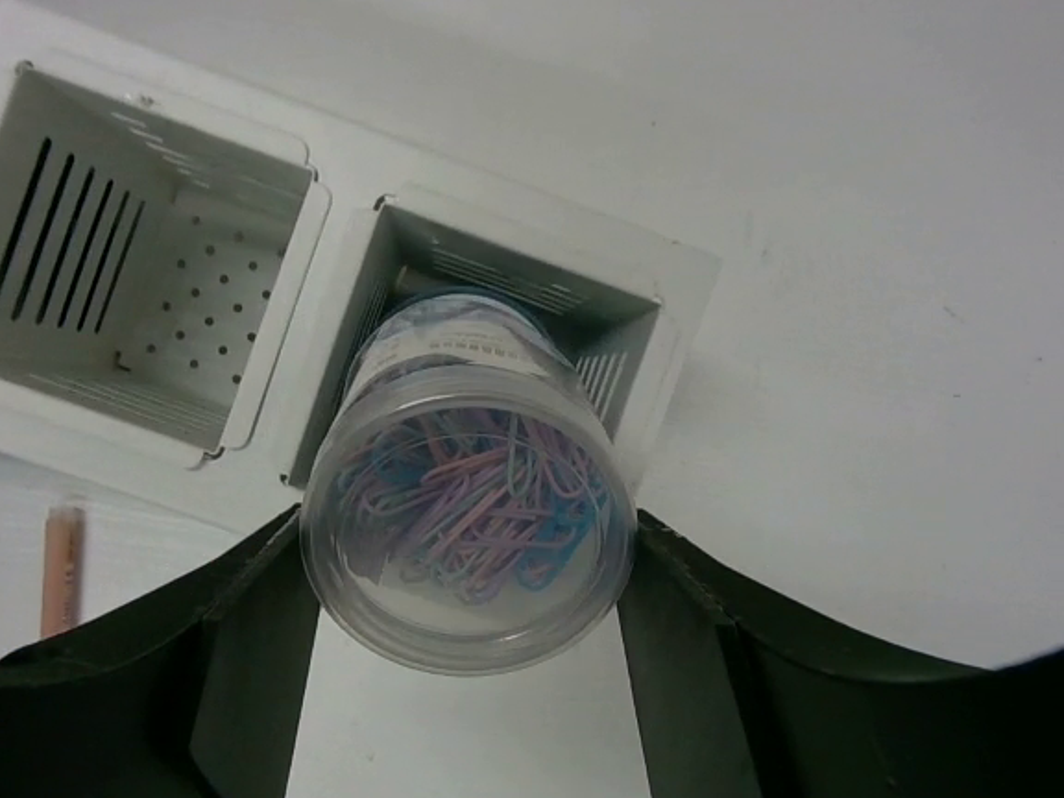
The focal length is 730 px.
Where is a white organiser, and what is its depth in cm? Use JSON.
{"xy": [170, 248], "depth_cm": 27.4}
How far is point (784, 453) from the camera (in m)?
0.317
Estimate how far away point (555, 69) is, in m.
0.303
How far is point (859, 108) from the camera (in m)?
0.310
